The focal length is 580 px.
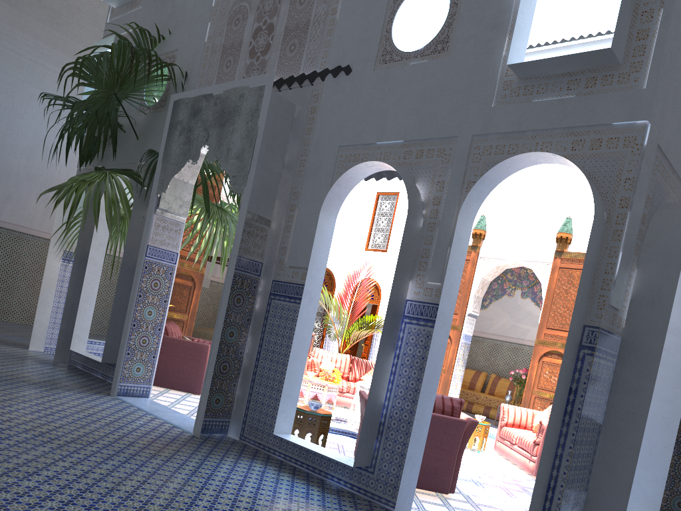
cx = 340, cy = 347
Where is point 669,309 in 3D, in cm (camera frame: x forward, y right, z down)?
(259, 146, -17)

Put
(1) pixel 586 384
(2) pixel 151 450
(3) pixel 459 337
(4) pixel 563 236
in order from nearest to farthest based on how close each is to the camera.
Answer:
(1) pixel 586 384 < (2) pixel 151 450 < (4) pixel 563 236 < (3) pixel 459 337

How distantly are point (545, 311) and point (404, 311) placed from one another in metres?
4.76

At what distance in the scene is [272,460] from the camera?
3.57 m

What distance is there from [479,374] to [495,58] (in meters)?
7.72

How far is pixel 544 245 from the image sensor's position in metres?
7.53

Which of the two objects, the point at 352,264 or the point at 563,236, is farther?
the point at 352,264

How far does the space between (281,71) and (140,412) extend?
2.62 metres

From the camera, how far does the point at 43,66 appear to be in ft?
27.2

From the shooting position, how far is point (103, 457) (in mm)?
2903

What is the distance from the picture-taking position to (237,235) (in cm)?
375

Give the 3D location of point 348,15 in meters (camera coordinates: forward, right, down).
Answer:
(3.73, 0.05, -2.12)

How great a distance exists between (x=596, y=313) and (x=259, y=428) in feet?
7.25

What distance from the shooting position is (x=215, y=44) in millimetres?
4729

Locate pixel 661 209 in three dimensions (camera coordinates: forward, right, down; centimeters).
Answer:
(276, 152, -65)

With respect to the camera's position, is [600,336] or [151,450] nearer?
[600,336]

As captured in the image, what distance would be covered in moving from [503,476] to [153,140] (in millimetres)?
4328

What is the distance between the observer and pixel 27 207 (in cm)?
846

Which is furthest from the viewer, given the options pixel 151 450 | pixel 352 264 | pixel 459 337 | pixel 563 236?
pixel 352 264

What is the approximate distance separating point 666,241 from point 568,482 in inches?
46.2

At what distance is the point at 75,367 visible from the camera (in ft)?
18.4

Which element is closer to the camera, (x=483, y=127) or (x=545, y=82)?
(x=545, y=82)

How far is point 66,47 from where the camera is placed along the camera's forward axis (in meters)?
8.48
